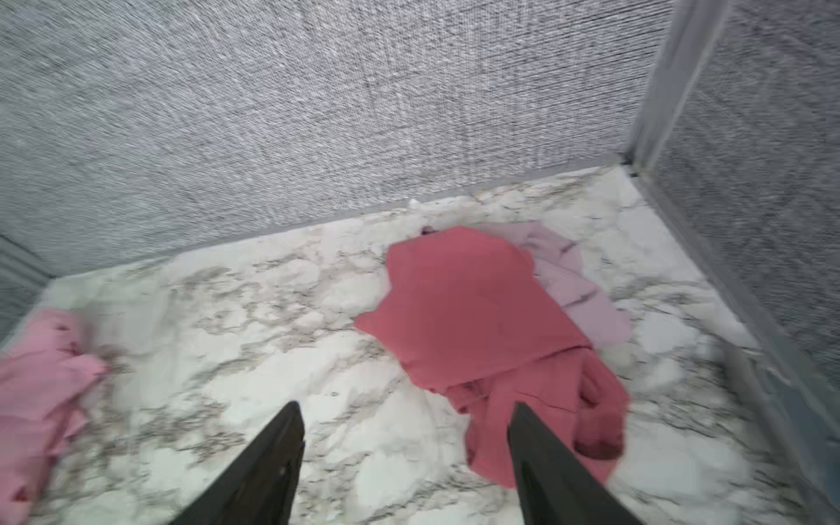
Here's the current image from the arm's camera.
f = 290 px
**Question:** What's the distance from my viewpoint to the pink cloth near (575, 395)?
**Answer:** ~23.7 cm.

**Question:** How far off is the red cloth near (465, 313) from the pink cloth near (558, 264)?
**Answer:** ~19.0 cm.

